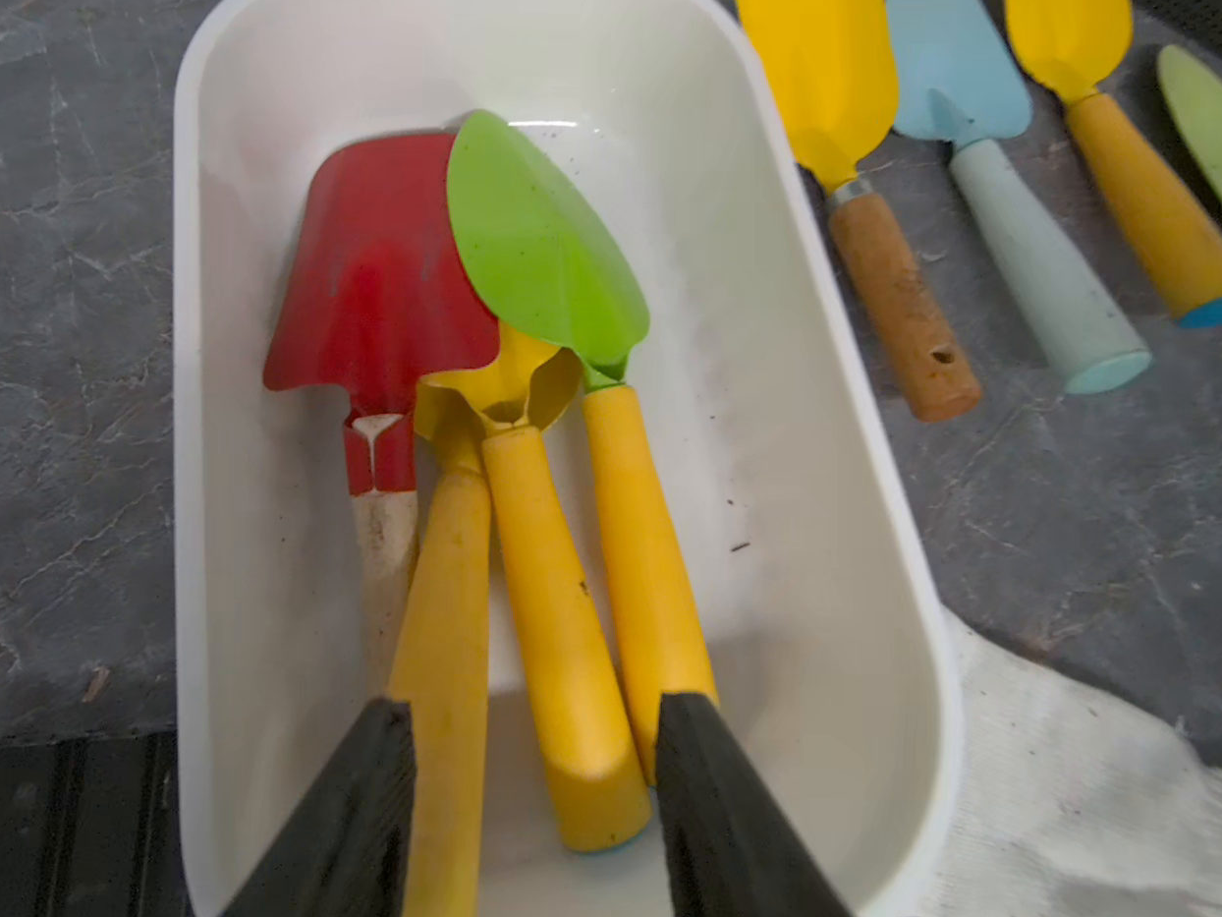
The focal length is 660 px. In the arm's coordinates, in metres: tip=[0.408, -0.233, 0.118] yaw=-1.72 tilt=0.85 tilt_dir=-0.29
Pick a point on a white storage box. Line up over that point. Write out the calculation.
White storage box: pixel (369, 41)
Going straight down, the gripper lands at: (487, 701)
Error right in the image ~ -0.039 m
Error up in the image ~ 0.173 m
Image right, in the arm's axes = (cos(yaw), sin(yaw)) = (cos(-1.72), sin(-1.72)) = (-0.149, -0.989)
Image up, in the arm's axes = (-sin(yaw), cos(yaw)) = (0.989, -0.149)
Move = error right * image right + error up * image up = -0.039 * (-0.149, -0.989) + 0.173 * (0.989, -0.149) = (0.177, 0.013) m
Goal = tip + move = (0.408, -0.233) + (0.177, 0.013) = (0.585, -0.220) m
Length of the move = sqrt(0.177**2 + 0.013**2) = 0.177 m
Lined up already (within 0.02 m)? 0.177 >= 0.02, so no
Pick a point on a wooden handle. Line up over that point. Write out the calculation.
Wooden handle: pixel (932, 372)
Going straight down, the gripper lands at: (487, 701)
Error right in the image ~ 0.149 m
Error up in the image ~ 0.088 m
Image right, in the arm's axes = (cos(yaw), sin(yaw)) = (cos(-1.72), sin(-1.72)) = (-0.149, -0.989)
Image up, in the arm's axes = (-sin(yaw), cos(yaw)) = (0.989, -0.149)
Move = error right * image right + error up * image up = 0.149 * (-0.149, -0.989) + 0.088 * (0.989, -0.149) = (0.065, -0.160) m
Goal = tip + move = (0.408, -0.233) + (0.065, -0.160) = (0.473, -0.393) m
Length of the move = sqrt(0.065**2 + (-0.160)**2) = 0.173 m
Lined up already (within 0.02 m)? 0.173 >= 0.02, so no
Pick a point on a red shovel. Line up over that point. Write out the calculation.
Red shovel: pixel (389, 319)
Going straight down, the gripper lands at: (487, 701)
Error right in the image ~ -0.028 m
Error up in the image ~ 0.093 m
Image right, in the arm's axes = (cos(yaw), sin(yaw)) = (cos(-1.72), sin(-1.72)) = (-0.149, -0.989)
Image up, in the arm's axes = (-sin(yaw), cos(yaw)) = (0.989, -0.149)
Move = error right * image right + error up * image up = -0.028 * (-0.149, -0.989) + 0.093 * (0.989, -0.149) = (0.096, 0.014) m
Goal = tip + move = (0.408, -0.233) + (0.096, 0.014) = (0.504, -0.219) m
Length of the move = sqrt(0.096**2 + 0.014**2) = 0.097 m
Lined up already (within 0.02 m)? 0.097 >= 0.02, so no
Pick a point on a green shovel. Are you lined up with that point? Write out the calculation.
Green shovel: pixel (546, 266)
Going straight down, the gripper lands at: (487, 701)
Error right in the image ~ 0.017 m
Error up in the image ~ 0.111 m
Image right, in the arm's axes = (cos(yaw), sin(yaw)) = (cos(-1.72), sin(-1.72)) = (-0.149, -0.989)
Image up, in the arm's axes = (-sin(yaw), cos(yaw)) = (0.989, -0.149)
Move = error right * image right + error up * image up = 0.017 * (-0.149, -0.989) + 0.111 * (0.989, -0.149) = (0.107, -0.033) m
Goal = tip + move = (0.408, -0.233) + (0.107, -0.033) = (0.515, -0.266) m
Length of the move = sqrt(0.107**2 + (-0.033)**2) = 0.112 m
Lined up (within 0.02 m)? 0.112 >= 0.02, so no
